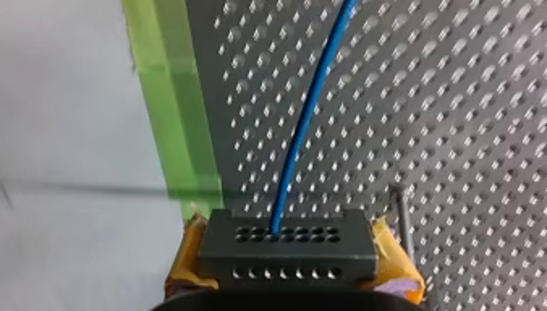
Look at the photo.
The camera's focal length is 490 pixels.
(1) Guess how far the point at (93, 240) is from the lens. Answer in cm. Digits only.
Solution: 48.4
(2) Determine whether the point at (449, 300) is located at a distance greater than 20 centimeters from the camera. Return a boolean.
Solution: true
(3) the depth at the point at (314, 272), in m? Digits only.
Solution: 0.112
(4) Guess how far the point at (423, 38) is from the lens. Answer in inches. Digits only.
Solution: 13.4
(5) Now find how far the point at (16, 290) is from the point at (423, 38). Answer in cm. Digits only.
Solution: 50.2
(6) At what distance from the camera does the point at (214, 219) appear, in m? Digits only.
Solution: 0.125
